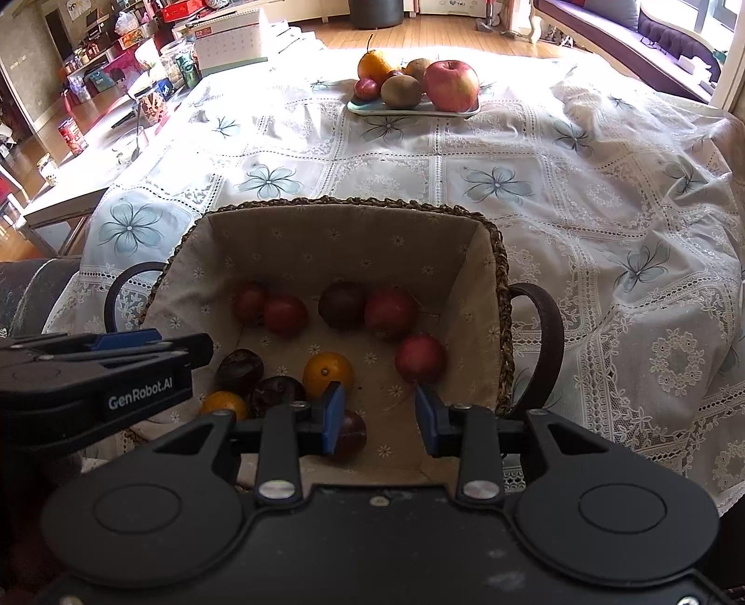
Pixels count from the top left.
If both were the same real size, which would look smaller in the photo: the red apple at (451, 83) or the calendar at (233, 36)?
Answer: The calendar.
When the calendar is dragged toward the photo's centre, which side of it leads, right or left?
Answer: Right.
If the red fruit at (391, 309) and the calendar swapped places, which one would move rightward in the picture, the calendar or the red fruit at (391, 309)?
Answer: The calendar.
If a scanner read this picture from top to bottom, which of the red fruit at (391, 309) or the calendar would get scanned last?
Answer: The red fruit.
